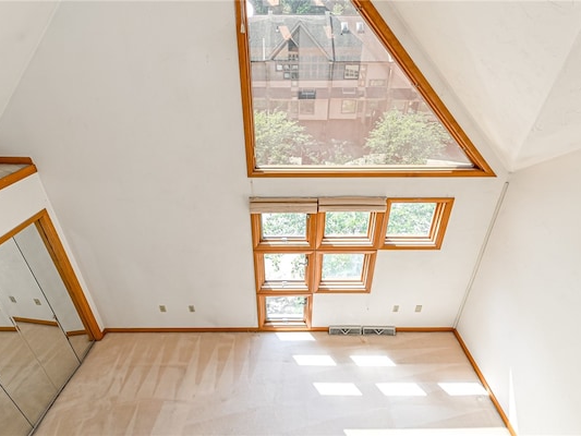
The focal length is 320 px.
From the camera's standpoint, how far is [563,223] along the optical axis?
2350 mm

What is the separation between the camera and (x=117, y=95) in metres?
2.60

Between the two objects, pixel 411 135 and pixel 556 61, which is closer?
pixel 556 61

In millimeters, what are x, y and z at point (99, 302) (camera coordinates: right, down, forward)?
(-2299, 1018, 3879)

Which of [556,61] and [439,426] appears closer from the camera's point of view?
[556,61]

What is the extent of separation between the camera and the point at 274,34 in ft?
8.02

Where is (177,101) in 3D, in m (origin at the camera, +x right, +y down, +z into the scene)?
(-0.93, -0.95, 2.63)

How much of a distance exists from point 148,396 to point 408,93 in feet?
12.7

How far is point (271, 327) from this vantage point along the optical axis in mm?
4090

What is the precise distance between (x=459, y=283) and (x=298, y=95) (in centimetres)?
281

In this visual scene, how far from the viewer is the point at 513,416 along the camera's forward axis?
2956 millimetres

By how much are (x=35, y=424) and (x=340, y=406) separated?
2956 mm

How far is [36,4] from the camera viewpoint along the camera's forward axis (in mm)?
2096

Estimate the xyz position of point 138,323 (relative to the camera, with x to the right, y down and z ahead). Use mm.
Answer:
(-1907, 1323, 4050)

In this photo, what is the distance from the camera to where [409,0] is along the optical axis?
2.06m

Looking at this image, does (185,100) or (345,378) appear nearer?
(185,100)

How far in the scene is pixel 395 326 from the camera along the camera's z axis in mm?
4076

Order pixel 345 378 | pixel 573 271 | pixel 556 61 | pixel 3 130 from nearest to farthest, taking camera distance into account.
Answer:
pixel 556 61
pixel 573 271
pixel 3 130
pixel 345 378

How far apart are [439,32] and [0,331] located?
4.09 metres

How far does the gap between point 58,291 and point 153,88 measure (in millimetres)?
2368

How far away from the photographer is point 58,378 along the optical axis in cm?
339

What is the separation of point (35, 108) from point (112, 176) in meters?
0.77

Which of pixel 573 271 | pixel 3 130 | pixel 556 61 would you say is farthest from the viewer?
pixel 3 130
